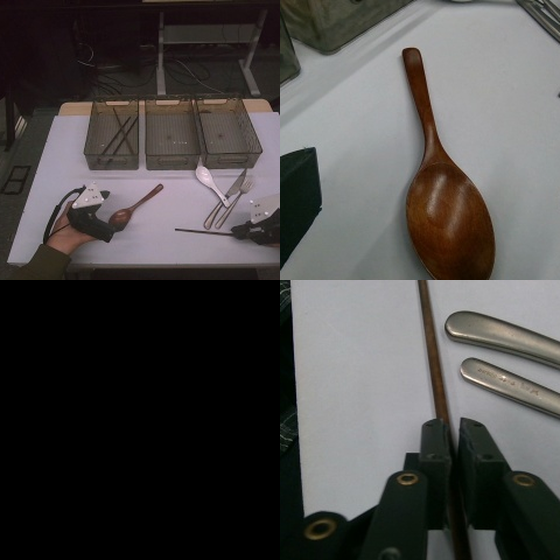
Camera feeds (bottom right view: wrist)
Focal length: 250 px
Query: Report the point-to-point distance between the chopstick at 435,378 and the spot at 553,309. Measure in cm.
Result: 7.6 centimeters
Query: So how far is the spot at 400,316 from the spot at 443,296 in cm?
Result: 2.7 centimeters
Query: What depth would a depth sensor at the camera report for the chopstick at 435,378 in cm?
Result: 12.0 centimeters
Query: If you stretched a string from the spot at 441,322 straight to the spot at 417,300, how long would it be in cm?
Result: 2.1 centimeters
